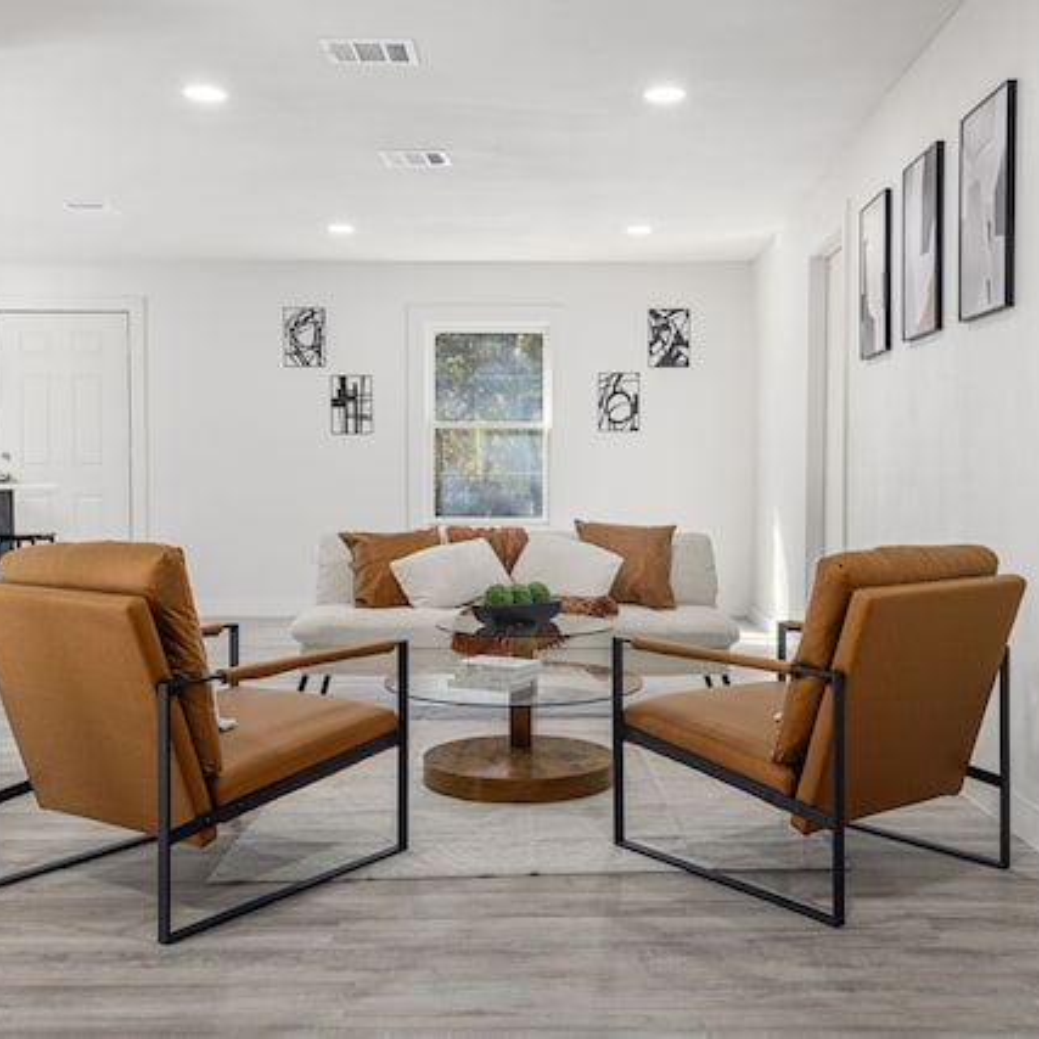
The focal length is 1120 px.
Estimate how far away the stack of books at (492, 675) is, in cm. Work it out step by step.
Edges: (454, 672), (538, 677)
Actual span ≈ 26.1 cm
Span in pixels = √((538 − 454)² + (677 − 672)²) = 84 px
Depth = focal length × actual span ÷ span in pixels = 1120 × 26.1 ÷ 84 = 348.0 cm
